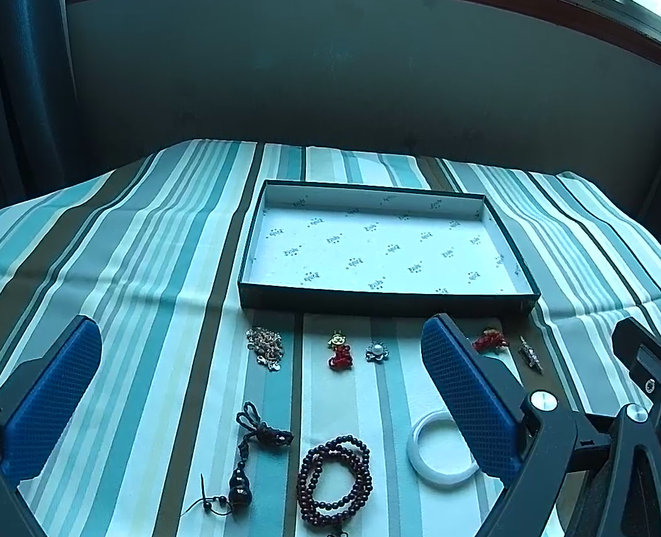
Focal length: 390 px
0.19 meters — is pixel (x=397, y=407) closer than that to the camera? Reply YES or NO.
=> NO
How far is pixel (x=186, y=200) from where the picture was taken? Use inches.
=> 21.8 inches
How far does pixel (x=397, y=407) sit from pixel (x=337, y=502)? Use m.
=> 0.100 meters
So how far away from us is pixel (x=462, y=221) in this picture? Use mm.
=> 546 millimeters
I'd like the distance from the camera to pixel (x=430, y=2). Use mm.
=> 727 millimeters
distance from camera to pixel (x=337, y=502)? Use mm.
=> 252 millimeters
